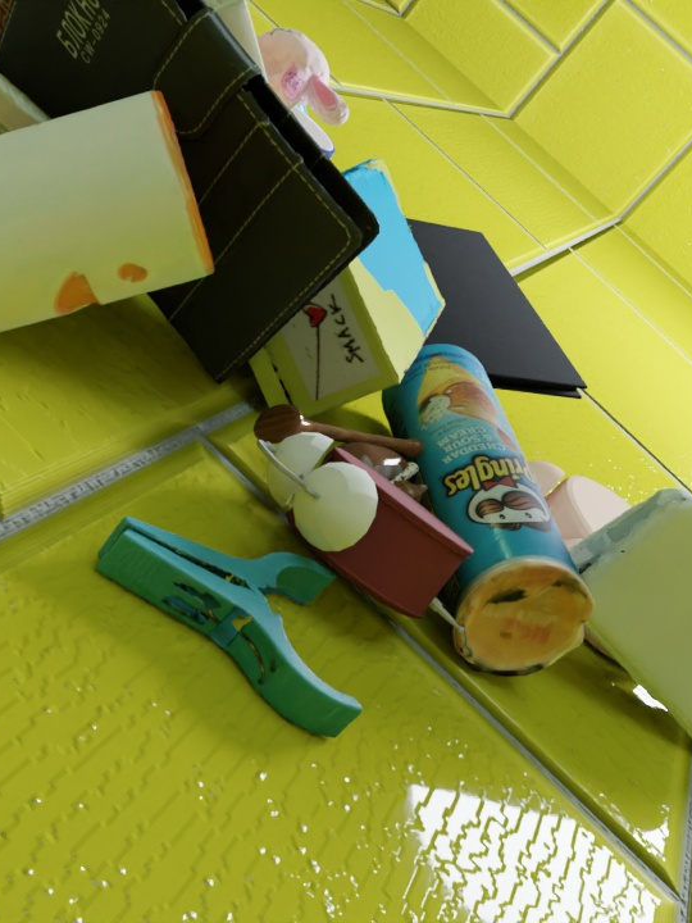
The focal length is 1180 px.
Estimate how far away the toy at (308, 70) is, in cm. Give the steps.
Opposite edges: (284, 28), (329, 125)
Real span ≈ 7.9 cm
Apparent span = sqrt((329 - 284)^2 + (125 - 28)^2) = 107 px
Distance = focal length * real span / apparent span = 1180 * 7.9 / 107 = 87.1 cm
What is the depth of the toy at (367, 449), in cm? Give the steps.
Opposite edges: (255, 420), (424, 484)
Real span ≈ 9.6 cm
Apparent span = sqrt((424 - 255)^2 + (484 - 420)^2) = 181 px
Distance = focal length * real span / apparent span = 1180 * 9.6 / 181 = 62.6 cm
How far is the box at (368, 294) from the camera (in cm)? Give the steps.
Opposite edges: (385, 166), (268, 405)
Real span ≈ 16.6 cm
Apparent span = sqrt((385 - 268)^2 + (405 - 166)^2) = 266 px
Distance = focal length * real span / apparent span = 1180 * 16.6 / 266 = 73.6 cm
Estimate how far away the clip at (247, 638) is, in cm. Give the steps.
Opposite edges: (120, 522), (360, 712)
Real span ≈ 12.5 cm
Apparent span = sqrt((360 - 120)^2 + (712 - 522)^2) = 306 px
Distance = focal length * real span / apparent span = 1180 * 12.5 / 306 = 48.2 cm
